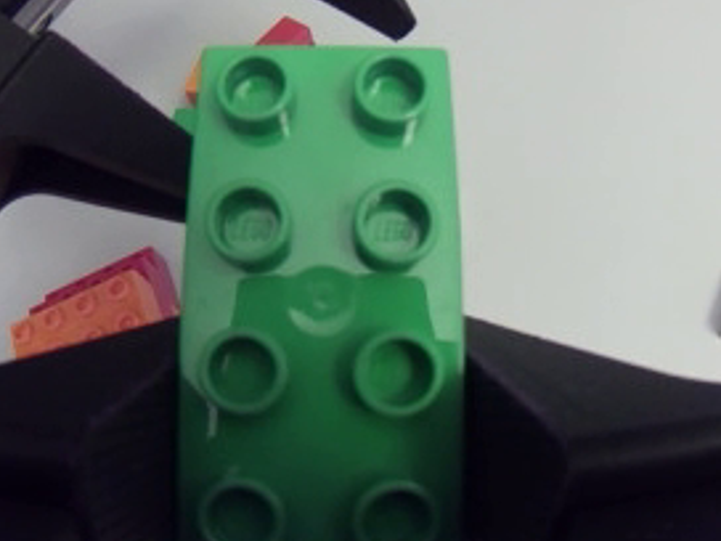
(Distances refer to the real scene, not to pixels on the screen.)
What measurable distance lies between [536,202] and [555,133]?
0.042m

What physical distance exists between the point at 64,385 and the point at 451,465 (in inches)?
1.95

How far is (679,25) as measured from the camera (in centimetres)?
31.3

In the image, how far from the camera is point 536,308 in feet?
0.860

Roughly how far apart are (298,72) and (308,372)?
38mm

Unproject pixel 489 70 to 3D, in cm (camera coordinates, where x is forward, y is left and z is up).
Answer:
(31.6, -7.2, 10.9)

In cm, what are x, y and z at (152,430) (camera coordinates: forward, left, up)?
(6.4, 2.3, -1.9)

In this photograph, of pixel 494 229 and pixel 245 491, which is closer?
pixel 245 491

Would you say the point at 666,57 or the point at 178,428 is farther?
the point at 666,57

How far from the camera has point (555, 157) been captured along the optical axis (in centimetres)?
29.0

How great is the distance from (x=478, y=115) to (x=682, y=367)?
164 millimetres

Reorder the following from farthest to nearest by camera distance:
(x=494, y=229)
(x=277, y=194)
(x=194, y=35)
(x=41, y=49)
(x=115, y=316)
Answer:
(x=194, y=35) → (x=494, y=229) → (x=115, y=316) → (x=41, y=49) → (x=277, y=194)

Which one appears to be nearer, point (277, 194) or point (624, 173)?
point (277, 194)

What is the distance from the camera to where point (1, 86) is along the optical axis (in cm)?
9.7

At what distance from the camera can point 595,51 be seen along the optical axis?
31.2 centimetres

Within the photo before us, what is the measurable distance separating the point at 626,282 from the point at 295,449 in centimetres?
22.6

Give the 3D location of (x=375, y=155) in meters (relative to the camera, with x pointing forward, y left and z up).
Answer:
(0.074, -0.002, 0.014)

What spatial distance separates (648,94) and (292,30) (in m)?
0.200

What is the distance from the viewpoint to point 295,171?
0.073 m

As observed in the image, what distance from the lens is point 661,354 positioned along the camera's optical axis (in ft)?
0.807

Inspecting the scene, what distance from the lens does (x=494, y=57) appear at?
0.319 m

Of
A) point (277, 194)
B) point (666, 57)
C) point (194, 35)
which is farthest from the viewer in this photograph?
point (194, 35)

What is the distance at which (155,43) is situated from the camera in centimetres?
35.7
